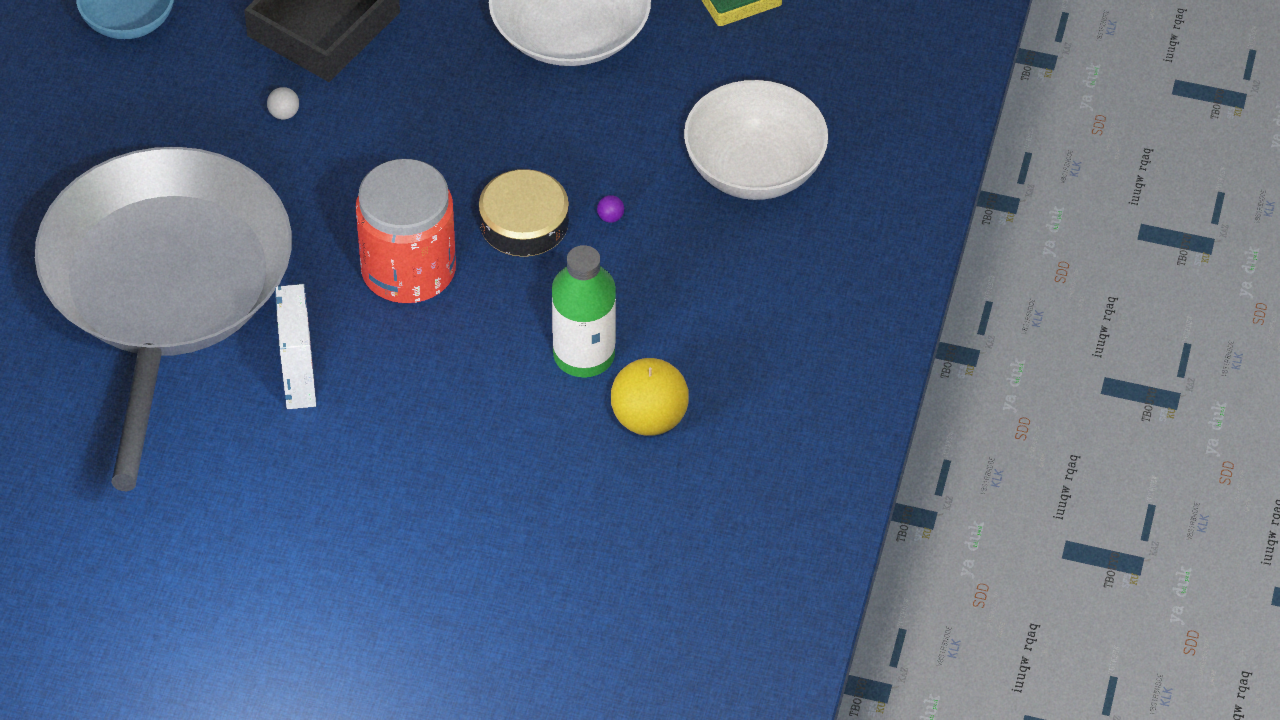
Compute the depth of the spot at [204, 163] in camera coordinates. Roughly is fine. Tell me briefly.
3.6 m.
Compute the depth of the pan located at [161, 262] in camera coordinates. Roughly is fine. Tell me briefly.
3.5 m.
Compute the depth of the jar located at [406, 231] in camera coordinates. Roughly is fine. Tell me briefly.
3.4 m.
